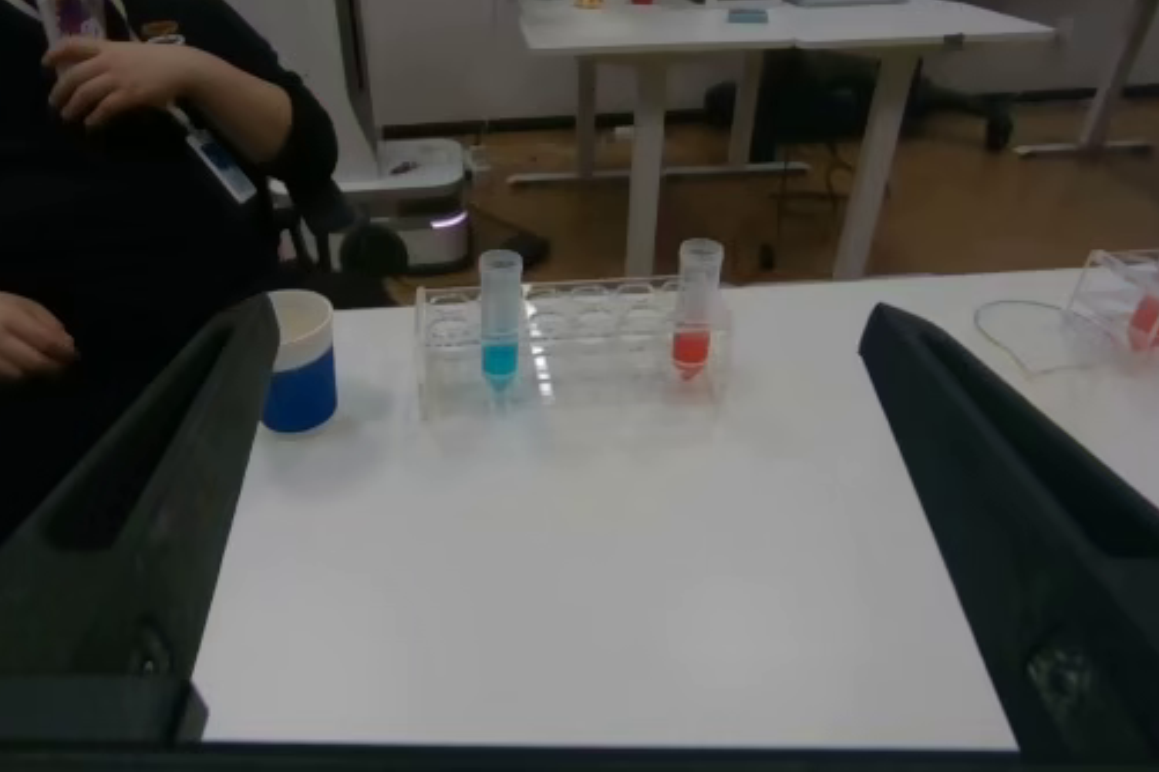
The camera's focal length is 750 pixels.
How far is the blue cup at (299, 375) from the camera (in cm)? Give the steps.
True span ≈ 10.4 cm
Edges: (299, 292), (299, 433)
Apparent span = 433 − 292 = 141 px
Distance = focal length × true span / apparent span = 750 × 10.4 / 141 = 55.3 cm
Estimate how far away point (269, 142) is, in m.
1.038
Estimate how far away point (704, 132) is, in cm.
337.2
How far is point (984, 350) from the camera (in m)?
0.632
